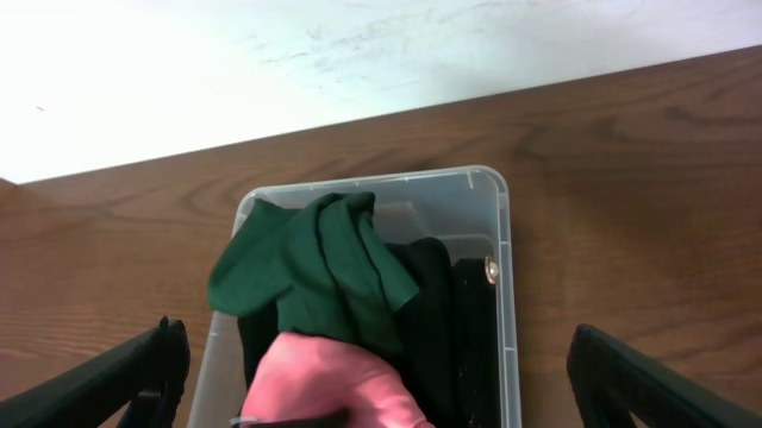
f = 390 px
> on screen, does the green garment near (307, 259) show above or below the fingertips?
In the image, the green garment near (307, 259) is above the fingertips.
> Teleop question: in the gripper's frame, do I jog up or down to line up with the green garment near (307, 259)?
Go down.
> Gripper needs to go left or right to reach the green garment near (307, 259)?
I'd say left.
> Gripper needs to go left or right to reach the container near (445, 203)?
I'd say right.
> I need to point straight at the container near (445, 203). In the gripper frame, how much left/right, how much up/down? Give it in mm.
Shift 69 mm to the right and 89 mm down.
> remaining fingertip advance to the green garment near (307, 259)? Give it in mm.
Looks like 204 mm.
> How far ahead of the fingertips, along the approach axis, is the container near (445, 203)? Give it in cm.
Still 30.1 cm.
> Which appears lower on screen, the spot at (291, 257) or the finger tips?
The finger tips are lower in the picture.
